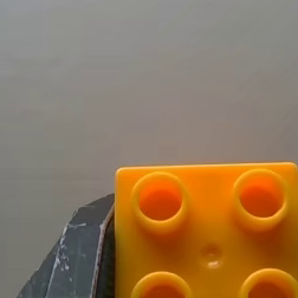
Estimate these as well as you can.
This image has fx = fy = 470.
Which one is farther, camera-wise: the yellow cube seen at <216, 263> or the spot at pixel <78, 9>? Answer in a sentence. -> Of the yellow cube seen at <216, 263> and the spot at pixel <78, 9>, the camera is farther from the spot at pixel <78, 9>.
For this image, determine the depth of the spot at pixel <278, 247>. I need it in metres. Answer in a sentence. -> The spot at pixel <278, 247> sits 0.079 metres from the camera.
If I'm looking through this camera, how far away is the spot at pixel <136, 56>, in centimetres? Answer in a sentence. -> In this image, the depth of the spot at pixel <136, 56> is roughly 14.0 centimetres.
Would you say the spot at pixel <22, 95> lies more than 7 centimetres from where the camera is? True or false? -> true
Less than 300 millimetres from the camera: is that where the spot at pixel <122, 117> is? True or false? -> true
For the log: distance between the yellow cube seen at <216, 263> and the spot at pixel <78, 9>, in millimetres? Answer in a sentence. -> A straight line from the yellow cube seen at <216, 263> to the spot at pixel <78, 9> would be 102 millimetres long.
